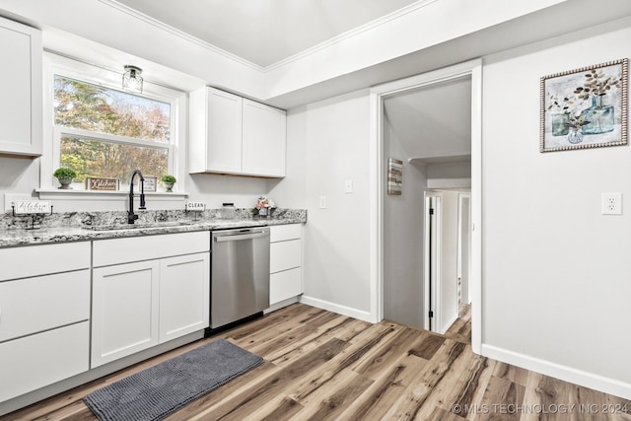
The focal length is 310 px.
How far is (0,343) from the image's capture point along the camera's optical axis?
1.55m

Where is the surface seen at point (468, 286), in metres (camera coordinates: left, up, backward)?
(-2.48, -1.23, -5.05)

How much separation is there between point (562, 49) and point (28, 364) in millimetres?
3550

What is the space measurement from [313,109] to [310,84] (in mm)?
505

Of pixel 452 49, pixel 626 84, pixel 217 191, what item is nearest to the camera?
pixel 626 84

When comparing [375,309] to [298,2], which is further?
[375,309]

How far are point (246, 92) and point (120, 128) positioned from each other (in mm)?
1167

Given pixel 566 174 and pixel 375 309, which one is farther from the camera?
pixel 375 309

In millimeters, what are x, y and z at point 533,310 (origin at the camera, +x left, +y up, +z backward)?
(-1445, -659, -2064)

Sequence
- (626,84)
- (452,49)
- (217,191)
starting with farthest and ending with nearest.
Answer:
1. (217,191)
2. (452,49)
3. (626,84)

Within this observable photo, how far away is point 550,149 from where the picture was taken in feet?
6.51

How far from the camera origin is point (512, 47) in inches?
83.2

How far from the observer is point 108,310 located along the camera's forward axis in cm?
194

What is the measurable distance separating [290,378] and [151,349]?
1.02m

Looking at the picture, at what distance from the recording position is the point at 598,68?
1838mm

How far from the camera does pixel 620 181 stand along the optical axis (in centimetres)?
179

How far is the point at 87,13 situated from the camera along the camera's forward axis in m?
2.03

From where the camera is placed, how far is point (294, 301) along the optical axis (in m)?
3.39

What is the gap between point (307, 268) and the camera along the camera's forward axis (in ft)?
11.0

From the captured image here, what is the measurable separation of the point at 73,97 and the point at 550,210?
3502mm

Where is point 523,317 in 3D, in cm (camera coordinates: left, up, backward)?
(-140, -72, -210)

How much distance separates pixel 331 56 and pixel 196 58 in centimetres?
114

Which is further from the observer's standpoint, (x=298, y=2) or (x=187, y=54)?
(x=187, y=54)
